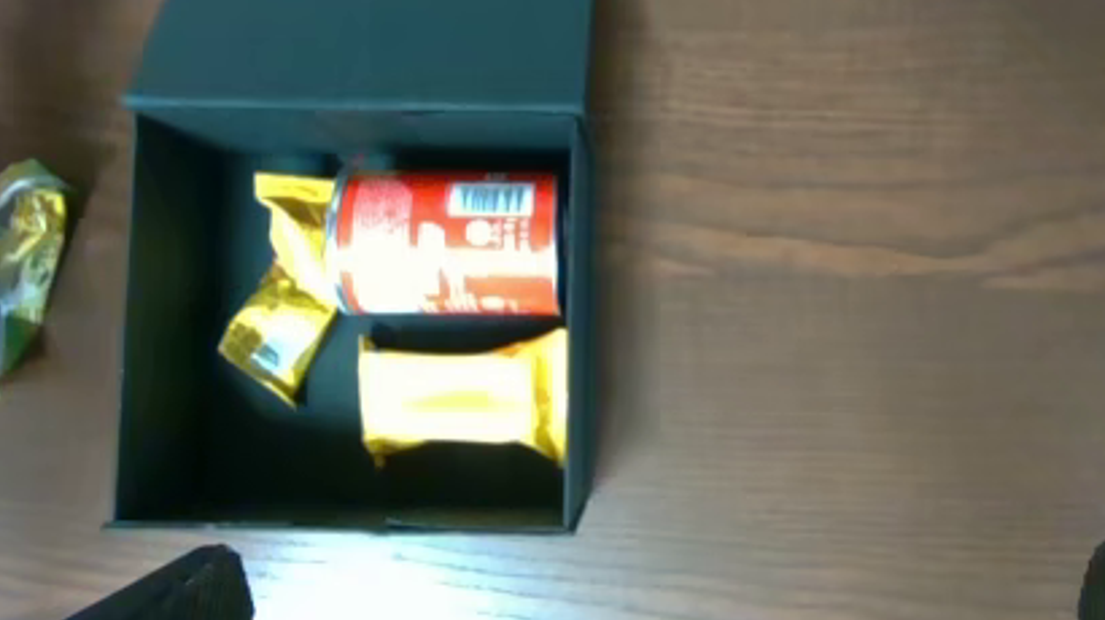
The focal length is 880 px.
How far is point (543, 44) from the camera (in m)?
0.392
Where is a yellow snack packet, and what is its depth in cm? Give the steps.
Pixel: (489, 397)
Opposite edges: (362, 397), (567, 397)
Size in pixels = 567 − 362 = 205 px
True size ≈ 9.8 cm
Distance = focal length × true size / size in pixels = 880 × 9.8 / 205 = 42.1 cm
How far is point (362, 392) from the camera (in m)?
0.419
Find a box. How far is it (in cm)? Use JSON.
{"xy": [370, 33], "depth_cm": 39.5}
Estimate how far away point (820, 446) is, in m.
0.446
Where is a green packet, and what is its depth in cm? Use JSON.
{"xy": [22, 230], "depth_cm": 42.3}
